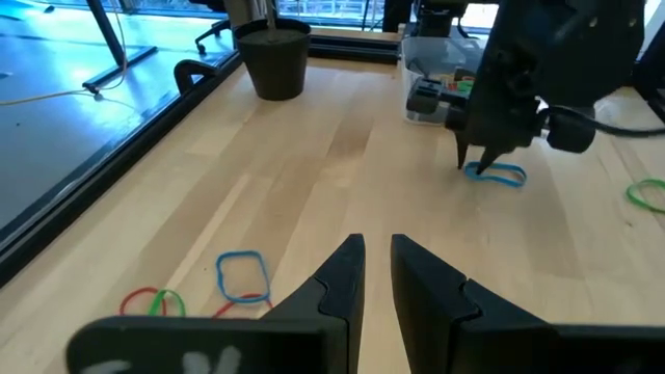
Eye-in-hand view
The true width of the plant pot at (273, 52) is 9.6 centimetres.
